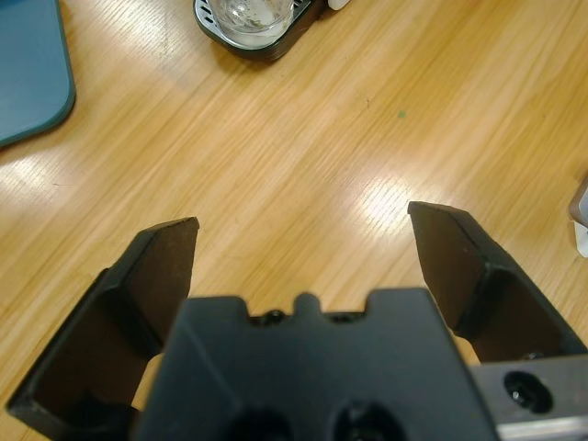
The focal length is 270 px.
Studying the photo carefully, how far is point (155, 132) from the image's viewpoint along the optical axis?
9.29 inches

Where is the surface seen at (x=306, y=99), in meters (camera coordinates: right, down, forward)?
(0.006, -0.124, 0.243)

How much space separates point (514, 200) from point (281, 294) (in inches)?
8.56

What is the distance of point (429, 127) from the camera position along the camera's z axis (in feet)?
0.798

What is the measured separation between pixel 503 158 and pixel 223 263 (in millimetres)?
262

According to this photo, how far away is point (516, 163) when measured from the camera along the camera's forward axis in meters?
0.241

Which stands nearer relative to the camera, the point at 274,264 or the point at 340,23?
the point at 274,264

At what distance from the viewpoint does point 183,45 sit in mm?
246

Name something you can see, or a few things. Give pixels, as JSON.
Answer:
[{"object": "glass", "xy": [251, 19]}]

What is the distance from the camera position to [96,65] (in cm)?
24.2

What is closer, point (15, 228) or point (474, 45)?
point (15, 228)

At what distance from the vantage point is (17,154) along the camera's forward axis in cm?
23.0

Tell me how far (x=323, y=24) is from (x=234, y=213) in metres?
0.195

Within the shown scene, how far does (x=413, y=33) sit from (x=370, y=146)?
0.121 m

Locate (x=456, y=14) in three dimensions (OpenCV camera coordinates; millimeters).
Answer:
(151, -216, 258)

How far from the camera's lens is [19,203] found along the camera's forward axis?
0.225 meters

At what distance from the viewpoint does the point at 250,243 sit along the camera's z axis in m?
0.227
